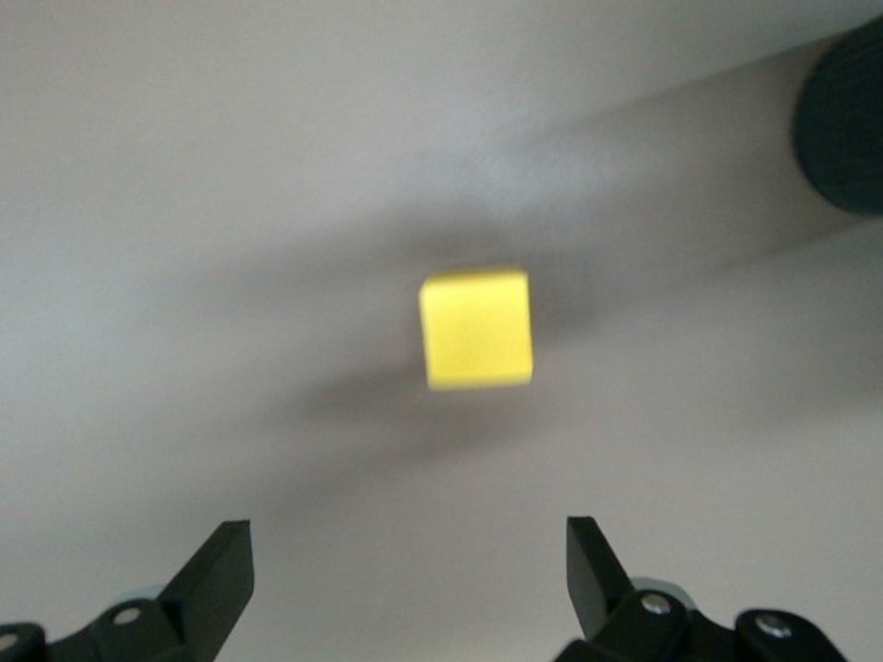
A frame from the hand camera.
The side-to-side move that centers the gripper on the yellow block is 0.025 meters to the right.
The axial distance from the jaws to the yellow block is 0.094 meters.
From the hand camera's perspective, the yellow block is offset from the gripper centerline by 0.060 meters up.
